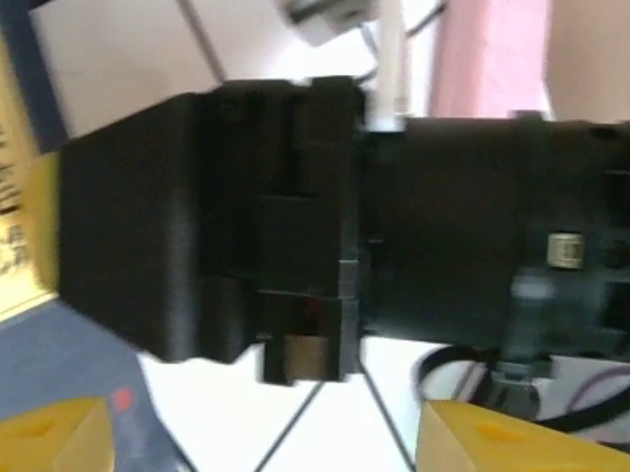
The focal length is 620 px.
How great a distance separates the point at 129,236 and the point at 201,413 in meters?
0.13

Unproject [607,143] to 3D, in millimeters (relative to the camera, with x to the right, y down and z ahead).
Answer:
(61, -20, 136)

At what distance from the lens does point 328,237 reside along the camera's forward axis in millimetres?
117

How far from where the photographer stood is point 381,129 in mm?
142

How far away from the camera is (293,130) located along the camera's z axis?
0.13 m

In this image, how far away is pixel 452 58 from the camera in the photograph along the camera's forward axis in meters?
0.36

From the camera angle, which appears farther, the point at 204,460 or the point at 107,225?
the point at 204,460

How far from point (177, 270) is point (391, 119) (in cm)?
5.8

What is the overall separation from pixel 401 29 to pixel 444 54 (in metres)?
0.24

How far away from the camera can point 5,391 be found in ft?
0.59

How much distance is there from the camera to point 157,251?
0.431 ft

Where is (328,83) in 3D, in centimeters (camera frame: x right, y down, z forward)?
(0.2, -2.9, 11.6)

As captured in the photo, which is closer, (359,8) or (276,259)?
(276,259)

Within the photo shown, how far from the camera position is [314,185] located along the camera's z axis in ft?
0.39

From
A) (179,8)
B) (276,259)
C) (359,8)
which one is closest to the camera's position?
(276,259)

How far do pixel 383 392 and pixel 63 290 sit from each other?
223 mm

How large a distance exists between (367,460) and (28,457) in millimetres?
275

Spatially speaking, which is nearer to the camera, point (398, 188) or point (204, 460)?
point (398, 188)

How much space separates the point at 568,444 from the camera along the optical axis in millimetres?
80

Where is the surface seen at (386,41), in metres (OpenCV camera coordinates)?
(0.016, -0.044, 0.138)

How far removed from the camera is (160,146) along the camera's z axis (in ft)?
0.42

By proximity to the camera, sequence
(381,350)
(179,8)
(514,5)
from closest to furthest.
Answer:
1. (179,8)
2. (381,350)
3. (514,5)

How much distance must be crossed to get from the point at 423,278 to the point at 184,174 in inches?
2.22
